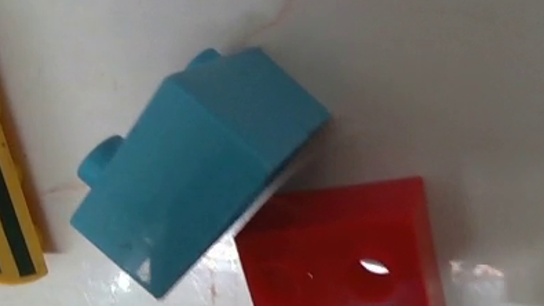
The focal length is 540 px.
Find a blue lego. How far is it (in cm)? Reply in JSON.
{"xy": [226, 121], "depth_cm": 7.3}
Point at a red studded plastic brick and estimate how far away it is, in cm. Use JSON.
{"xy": [339, 261], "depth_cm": 9.0}
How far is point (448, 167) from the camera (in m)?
0.10
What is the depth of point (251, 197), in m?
0.08
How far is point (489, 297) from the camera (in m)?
0.11
